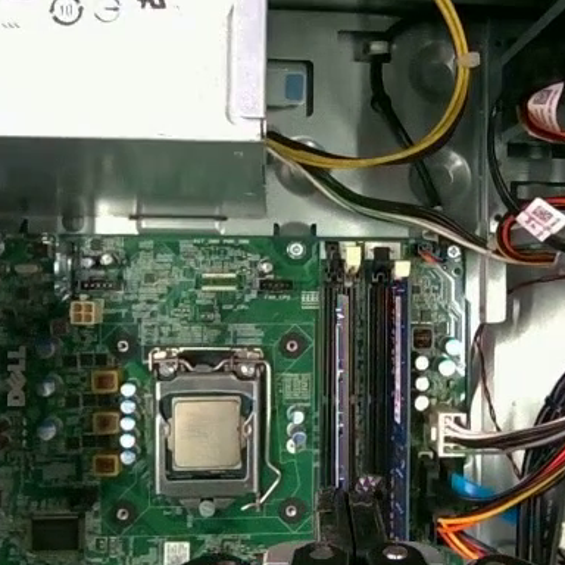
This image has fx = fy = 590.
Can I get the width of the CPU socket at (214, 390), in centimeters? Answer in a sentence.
To grasp the CPU socket at (214, 390), the gripper must open about 4.5 cm.

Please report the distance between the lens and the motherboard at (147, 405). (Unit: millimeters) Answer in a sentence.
The motherboard at (147, 405) lies at roughly 257 mm from the camera.

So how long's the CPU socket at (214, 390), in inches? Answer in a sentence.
At full length, the CPU socket at (214, 390) measures close to 2.6 in.

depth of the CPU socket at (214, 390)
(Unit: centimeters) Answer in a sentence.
The distance from the camera to the CPU socket at (214, 390) is 25.6 cm.

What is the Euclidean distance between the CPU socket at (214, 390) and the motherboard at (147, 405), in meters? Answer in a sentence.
Going straight from the CPU socket at (214, 390) to the motherboard at (147, 405) covers 0.030 m.

